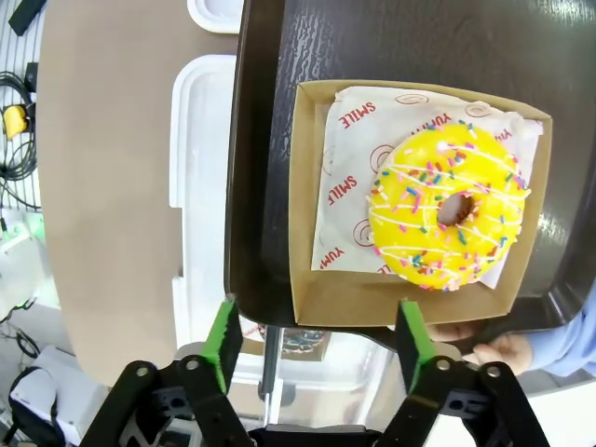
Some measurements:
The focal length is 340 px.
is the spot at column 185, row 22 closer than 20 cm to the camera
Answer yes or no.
no
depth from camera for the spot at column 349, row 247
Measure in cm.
21.6 cm
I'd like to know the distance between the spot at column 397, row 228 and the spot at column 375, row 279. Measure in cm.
5.6 cm
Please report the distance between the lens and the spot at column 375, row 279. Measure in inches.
8.8 in
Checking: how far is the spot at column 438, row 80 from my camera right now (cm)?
18.7 cm
